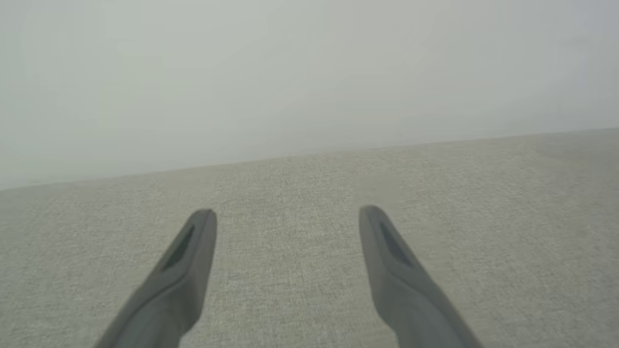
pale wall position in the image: (276,49)
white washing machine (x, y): no white washing machine visible
